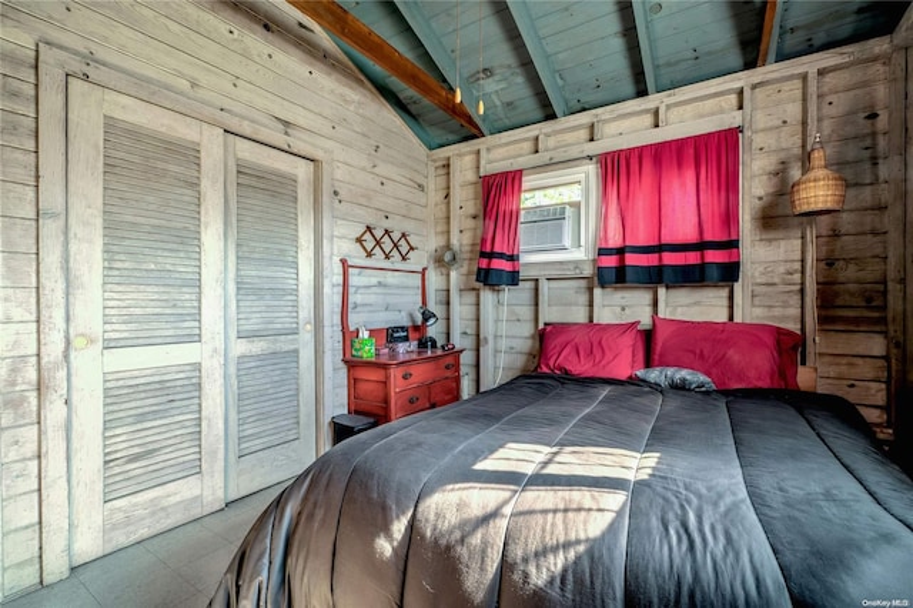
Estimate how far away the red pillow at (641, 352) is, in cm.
253.7
